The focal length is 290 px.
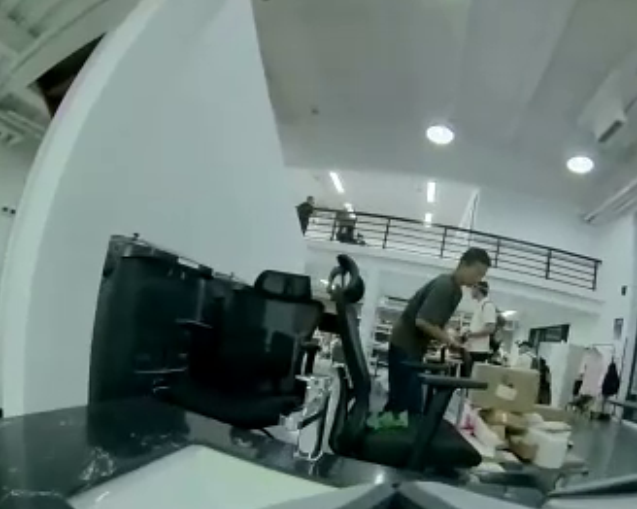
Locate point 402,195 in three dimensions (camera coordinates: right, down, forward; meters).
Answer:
(1.981, -1.498, 7.123)

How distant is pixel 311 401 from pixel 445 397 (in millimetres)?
545

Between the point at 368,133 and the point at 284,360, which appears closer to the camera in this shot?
the point at 284,360

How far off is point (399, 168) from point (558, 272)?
4.541 m

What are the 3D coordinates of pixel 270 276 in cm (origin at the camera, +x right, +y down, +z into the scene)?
(-28.4, 12.7, 180.6)

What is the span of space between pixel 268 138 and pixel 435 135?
355.5 cm

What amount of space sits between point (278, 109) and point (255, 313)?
21.396ft

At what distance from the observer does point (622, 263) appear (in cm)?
424.3

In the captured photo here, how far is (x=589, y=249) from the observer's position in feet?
17.117

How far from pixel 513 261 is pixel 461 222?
157.5 centimetres

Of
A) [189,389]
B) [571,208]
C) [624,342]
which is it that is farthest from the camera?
[571,208]

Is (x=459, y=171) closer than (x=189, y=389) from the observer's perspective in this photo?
No

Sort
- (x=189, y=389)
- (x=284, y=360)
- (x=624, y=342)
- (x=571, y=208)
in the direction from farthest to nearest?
(x=571, y=208), (x=624, y=342), (x=284, y=360), (x=189, y=389)

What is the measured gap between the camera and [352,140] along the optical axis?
720.2cm

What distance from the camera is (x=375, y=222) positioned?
6.986 meters

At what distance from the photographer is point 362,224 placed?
706.4cm

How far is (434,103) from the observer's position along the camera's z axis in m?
5.676

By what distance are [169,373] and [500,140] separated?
22.879 ft

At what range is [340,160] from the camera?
7.671m

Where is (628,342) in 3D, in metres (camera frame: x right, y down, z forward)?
(5.930, 1.301, 3.531)

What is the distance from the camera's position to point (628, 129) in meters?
3.596

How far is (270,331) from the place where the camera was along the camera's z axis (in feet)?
5.601

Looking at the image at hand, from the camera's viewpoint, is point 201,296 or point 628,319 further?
point 628,319
